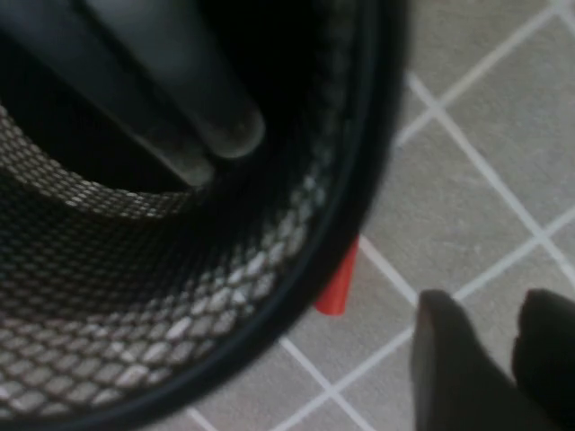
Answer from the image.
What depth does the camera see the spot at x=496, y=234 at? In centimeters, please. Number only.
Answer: 16.3
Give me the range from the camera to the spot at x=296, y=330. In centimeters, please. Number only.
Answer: 17.3
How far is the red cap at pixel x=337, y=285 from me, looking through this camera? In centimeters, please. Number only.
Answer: 16.6
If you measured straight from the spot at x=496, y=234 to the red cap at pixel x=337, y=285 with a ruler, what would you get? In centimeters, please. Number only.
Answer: 5.0
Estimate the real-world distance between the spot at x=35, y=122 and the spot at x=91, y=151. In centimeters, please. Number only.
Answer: 1.6
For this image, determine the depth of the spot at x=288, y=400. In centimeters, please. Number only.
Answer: 18.0
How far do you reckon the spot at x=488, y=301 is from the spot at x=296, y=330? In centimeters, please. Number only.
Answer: 6.0
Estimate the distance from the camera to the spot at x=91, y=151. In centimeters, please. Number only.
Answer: 15.6
